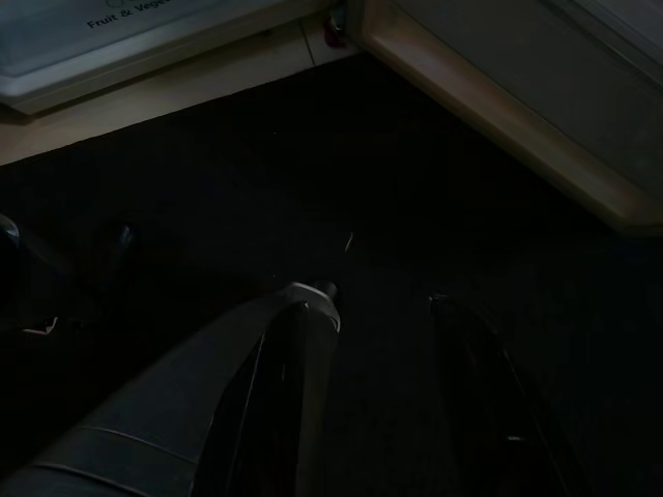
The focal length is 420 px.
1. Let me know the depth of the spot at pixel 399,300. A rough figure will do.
59 cm
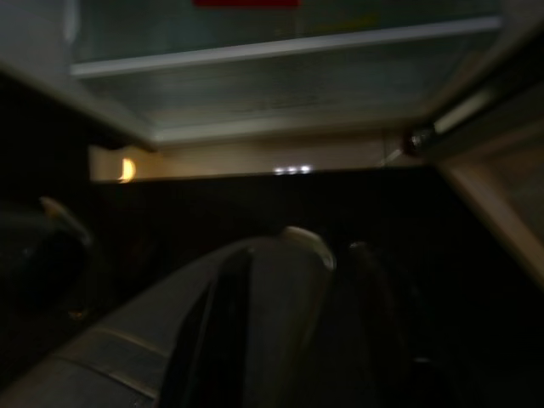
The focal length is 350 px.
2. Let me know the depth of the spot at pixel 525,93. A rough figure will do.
30 cm
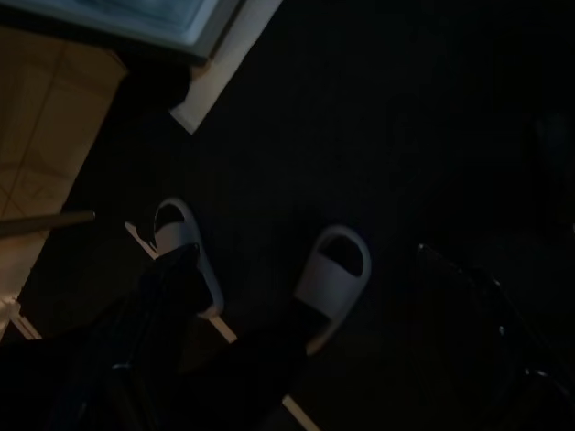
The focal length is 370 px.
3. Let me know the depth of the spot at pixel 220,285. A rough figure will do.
74 cm
